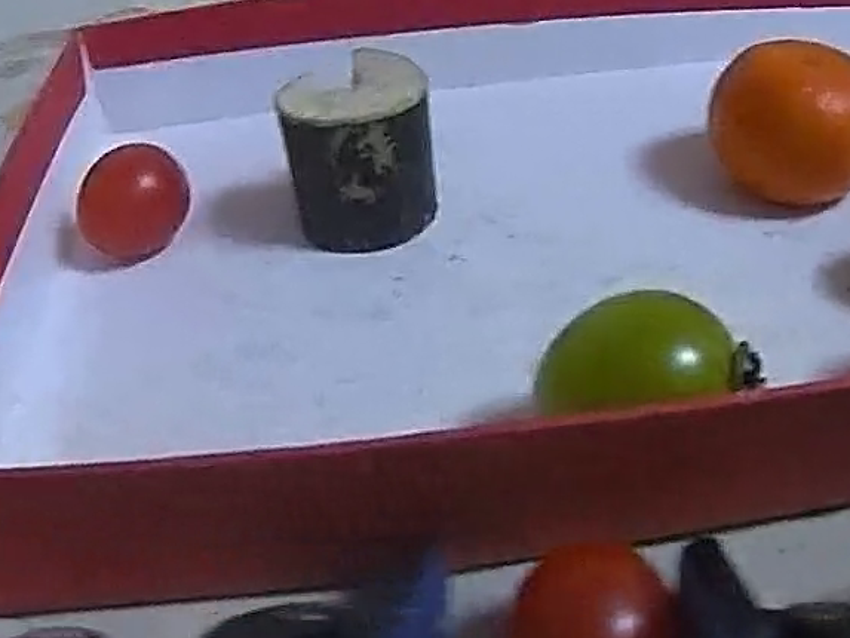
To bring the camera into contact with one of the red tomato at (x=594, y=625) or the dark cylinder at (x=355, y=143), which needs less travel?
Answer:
the red tomato
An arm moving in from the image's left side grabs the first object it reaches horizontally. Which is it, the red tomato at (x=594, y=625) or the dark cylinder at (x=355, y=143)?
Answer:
the dark cylinder
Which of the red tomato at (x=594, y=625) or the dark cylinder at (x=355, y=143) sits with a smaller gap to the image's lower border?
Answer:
the red tomato
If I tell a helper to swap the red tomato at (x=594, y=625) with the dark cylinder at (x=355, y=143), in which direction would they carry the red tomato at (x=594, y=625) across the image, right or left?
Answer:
left
